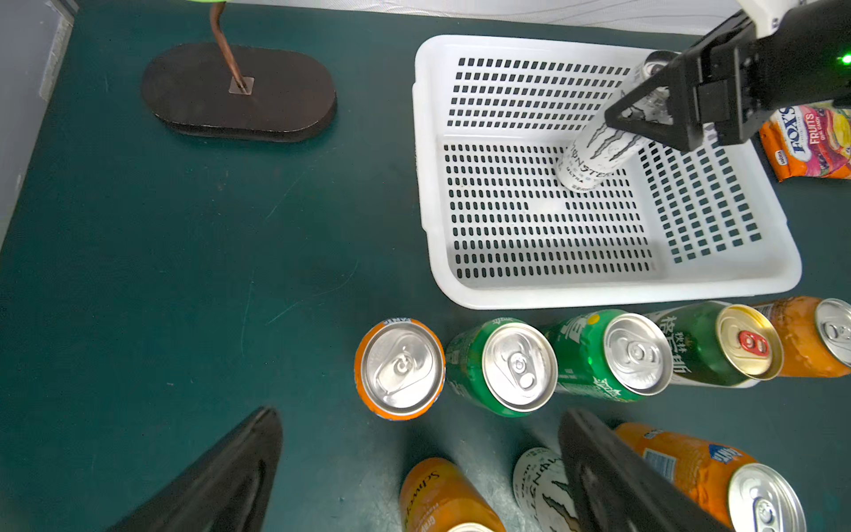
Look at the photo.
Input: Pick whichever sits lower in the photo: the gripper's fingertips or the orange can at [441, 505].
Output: The orange can at [441, 505] is lower in the photo.
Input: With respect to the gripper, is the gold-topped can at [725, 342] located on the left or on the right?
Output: Right, judging by the image.
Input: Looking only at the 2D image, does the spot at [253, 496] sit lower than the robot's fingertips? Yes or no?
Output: Yes.
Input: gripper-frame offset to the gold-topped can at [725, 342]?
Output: The TCP reaches the gold-topped can at [725, 342] after a tool-frame translation of 23.5 centimeters to the right, 7.0 centimeters down and 11.5 centimeters forward.
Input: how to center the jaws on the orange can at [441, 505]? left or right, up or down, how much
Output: It needs 1.3 centimeters to the right and 12.7 centimeters down.
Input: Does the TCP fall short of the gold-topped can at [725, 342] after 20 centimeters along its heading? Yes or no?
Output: no
